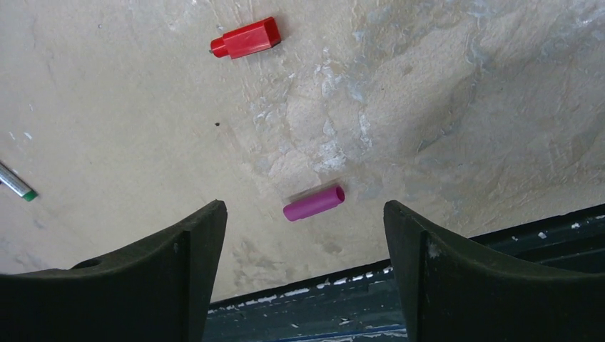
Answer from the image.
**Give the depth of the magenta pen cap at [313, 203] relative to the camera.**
Approximately 19.4 cm.

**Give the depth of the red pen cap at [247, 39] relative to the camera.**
Approximately 14.2 cm.

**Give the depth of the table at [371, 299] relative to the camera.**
Approximately 24.2 cm.

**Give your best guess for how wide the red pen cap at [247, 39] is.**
It measures about 1.2 cm.

